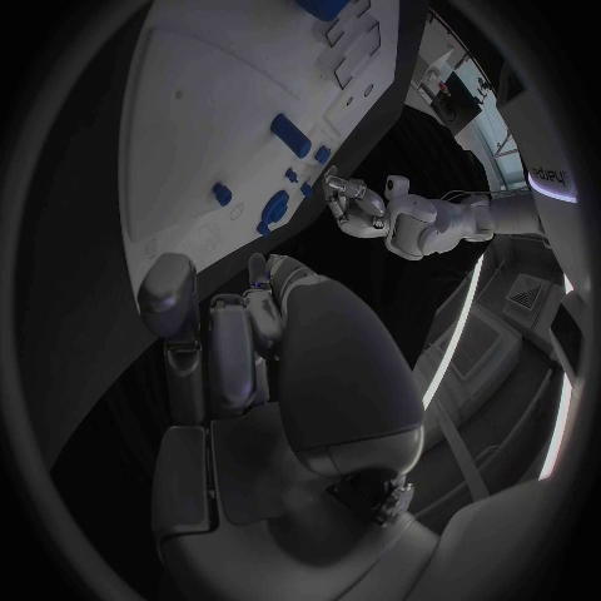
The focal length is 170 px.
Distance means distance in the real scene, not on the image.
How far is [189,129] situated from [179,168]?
24 mm

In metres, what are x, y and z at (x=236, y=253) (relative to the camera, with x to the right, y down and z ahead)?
(-0.124, -0.076, 0.329)

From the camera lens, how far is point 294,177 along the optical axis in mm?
244

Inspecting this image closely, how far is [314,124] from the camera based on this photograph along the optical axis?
0.615 feet

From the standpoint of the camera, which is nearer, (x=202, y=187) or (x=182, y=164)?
(x=182, y=164)

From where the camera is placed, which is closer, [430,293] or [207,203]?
[207,203]

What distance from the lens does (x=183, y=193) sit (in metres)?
0.103

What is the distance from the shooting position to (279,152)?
0.161 m

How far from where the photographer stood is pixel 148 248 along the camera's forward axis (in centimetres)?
11.9

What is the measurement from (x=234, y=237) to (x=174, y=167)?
0.620ft

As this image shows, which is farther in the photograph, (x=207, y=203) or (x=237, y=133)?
(x=207, y=203)

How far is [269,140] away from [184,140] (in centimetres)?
9.0

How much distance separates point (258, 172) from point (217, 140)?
0.077 meters

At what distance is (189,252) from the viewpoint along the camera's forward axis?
0.184 metres

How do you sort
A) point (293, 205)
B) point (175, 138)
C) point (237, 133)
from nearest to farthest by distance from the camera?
point (175, 138)
point (237, 133)
point (293, 205)

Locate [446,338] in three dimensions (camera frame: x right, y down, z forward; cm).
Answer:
(192.2, 40.0, 164.2)

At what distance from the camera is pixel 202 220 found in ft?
0.547

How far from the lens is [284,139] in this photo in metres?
0.126

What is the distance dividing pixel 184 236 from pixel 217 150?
0.302 ft

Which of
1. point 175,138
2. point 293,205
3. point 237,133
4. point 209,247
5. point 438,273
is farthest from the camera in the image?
point 438,273

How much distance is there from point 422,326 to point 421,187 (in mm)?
796

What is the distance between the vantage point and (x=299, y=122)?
0.534 feet

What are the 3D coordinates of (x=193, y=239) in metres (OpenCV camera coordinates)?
(-0.124, -0.058, 0.176)
